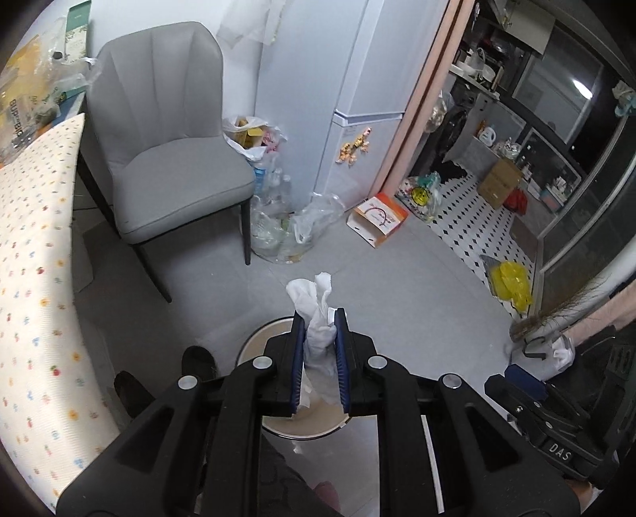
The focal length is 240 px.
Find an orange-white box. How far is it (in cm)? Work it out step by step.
Pixel: (376, 218)
Edges: (360, 204), (393, 231)
Apparent size = sqrt((393 - 360)^2 + (231 - 204)^2) = 43 px
Real size ≈ 21.4 cm
Depth = focal length * real size / apparent size = 240 * 21.4 / 43 = 119.4 cm
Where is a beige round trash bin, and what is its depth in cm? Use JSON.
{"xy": [305, 430], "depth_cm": 38.8}
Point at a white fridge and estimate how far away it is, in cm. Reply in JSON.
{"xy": [341, 68], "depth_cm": 61.0}
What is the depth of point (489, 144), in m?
1.910
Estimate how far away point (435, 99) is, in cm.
83.2
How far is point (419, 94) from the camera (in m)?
0.834
